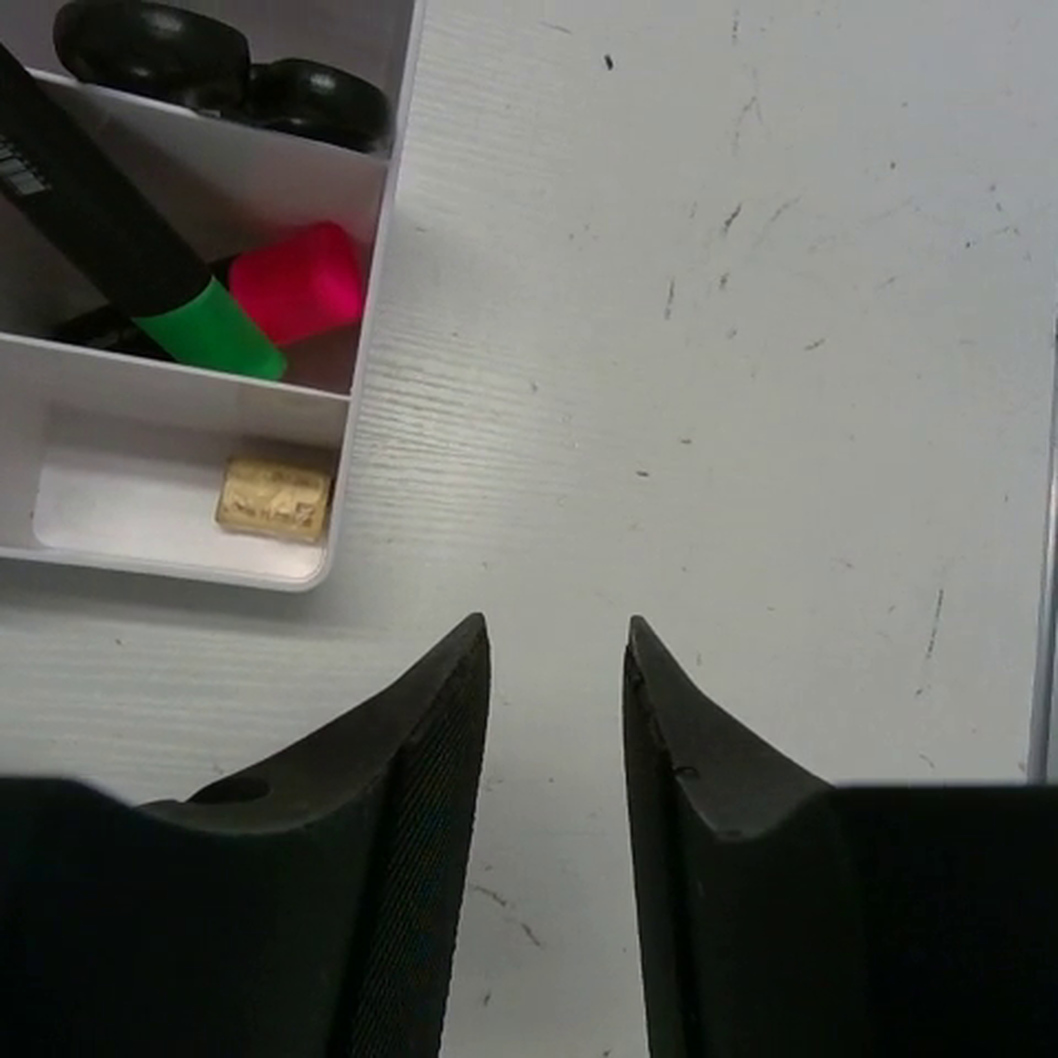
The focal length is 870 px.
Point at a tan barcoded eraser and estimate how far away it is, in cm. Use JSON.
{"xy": [270, 497], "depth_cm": 27.3}
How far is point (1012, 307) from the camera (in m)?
0.383
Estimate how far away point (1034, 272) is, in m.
0.387
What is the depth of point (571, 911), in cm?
31.3
